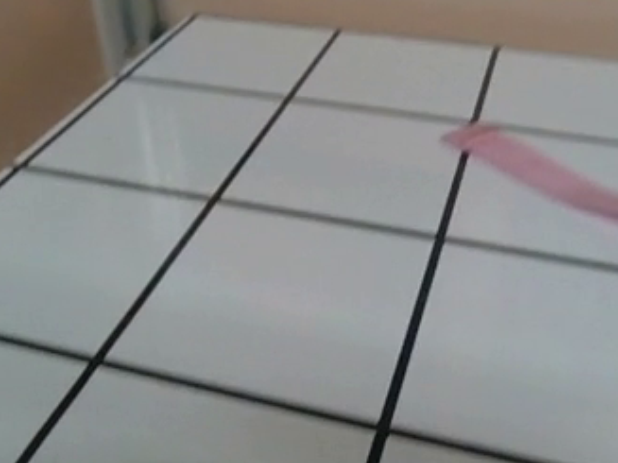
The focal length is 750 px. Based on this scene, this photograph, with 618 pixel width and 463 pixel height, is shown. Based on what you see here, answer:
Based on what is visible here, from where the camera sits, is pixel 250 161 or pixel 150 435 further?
pixel 250 161

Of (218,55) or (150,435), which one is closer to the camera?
(150,435)

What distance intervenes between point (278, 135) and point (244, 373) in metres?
0.16

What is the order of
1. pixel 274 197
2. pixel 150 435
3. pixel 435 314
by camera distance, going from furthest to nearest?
pixel 274 197 > pixel 435 314 > pixel 150 435

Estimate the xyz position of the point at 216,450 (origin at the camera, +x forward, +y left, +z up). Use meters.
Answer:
(0.223, 0.028, -0.066)

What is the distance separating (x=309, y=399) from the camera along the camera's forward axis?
9.34 inches

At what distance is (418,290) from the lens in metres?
0.28

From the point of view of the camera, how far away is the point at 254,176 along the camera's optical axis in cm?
34.5

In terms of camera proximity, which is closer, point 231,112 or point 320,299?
point 320,299

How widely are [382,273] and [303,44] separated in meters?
0.22

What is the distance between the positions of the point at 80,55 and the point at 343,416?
0.34 metres

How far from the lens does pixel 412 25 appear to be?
479mm

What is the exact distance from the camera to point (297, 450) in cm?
22.2

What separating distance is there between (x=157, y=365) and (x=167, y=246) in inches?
2.59

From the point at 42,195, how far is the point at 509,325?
0.21 m

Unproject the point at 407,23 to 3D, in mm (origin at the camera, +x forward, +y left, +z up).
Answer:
(480, -63, 133)

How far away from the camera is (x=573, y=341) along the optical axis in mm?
255

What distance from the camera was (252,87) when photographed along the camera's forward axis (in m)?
0.42

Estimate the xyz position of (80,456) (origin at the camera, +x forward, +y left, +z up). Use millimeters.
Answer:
(222, 68, -67)

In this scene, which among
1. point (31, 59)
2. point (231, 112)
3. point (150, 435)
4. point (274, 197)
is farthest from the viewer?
point (31, 59)

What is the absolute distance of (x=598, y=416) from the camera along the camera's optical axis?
22.8 centimetres

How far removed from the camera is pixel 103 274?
0.29 metres

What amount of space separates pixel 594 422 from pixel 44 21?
0.37 m
